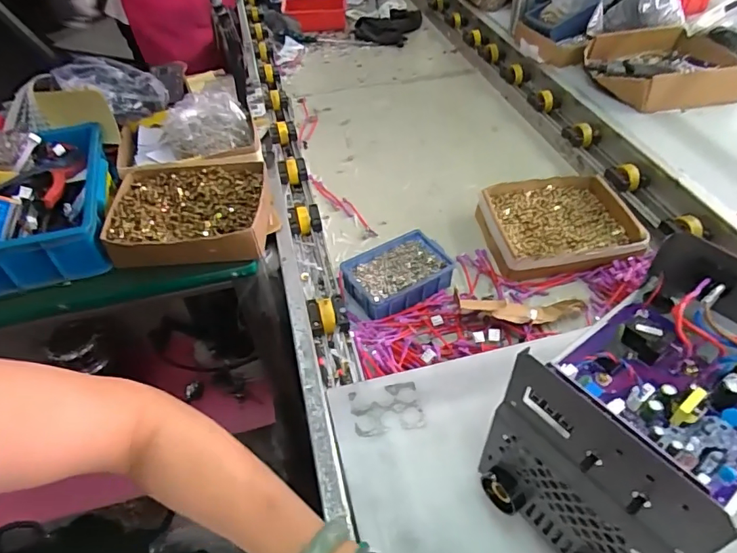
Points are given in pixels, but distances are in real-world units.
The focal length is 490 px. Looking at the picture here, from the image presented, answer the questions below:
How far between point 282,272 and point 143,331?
41.4cm

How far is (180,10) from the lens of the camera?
1.32m

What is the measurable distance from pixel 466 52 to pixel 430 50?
0.434 ft

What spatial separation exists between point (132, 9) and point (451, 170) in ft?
3.58

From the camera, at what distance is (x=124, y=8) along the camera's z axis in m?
1.41

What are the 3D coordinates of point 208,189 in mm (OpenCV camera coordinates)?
(-248, -135, 760)

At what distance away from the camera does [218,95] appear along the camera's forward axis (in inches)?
32.68

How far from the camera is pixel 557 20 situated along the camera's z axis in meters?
1.08

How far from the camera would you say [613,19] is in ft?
3.35

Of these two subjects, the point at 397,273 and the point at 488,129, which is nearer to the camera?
the point at 397,273

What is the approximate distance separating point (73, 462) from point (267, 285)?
0.41m

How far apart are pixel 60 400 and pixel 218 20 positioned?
3.144 feet

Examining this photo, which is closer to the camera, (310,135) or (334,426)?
(334,426)

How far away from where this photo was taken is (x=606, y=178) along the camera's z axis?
851 millimetres

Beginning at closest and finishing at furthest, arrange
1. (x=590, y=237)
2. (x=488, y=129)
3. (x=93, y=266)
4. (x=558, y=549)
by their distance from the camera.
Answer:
1. (x=558, y=549)
2. (x=93, y=266)
3. (x=590, y=237)
4. (x=488, y=129)

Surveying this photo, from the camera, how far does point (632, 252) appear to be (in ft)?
2.37

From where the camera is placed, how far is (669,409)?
1.170ft

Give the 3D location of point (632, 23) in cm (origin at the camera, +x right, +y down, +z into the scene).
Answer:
(54.6, -52.3, 101.7)

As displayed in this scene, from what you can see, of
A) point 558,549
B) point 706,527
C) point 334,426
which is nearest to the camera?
point 706,527

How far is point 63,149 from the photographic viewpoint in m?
0.78

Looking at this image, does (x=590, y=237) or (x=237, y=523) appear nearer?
(x=237, y=523)

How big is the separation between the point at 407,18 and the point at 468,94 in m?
0.53

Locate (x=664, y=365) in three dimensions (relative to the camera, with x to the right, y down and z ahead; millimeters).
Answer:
(234, 70, 393)
